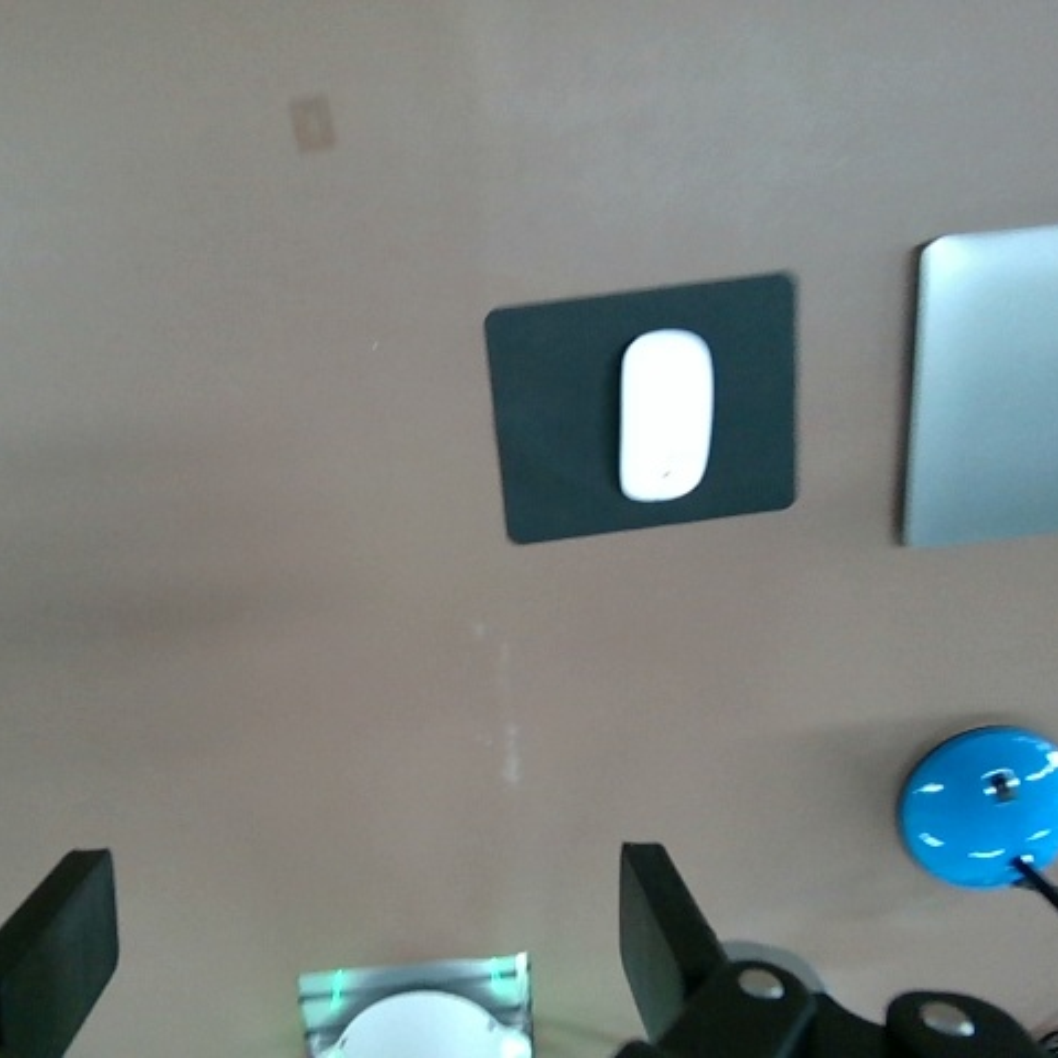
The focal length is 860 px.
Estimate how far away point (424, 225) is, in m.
0.531
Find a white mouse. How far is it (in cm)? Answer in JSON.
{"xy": [666, 369], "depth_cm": 55.9}
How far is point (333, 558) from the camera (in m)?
0.598
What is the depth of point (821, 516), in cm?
60.4
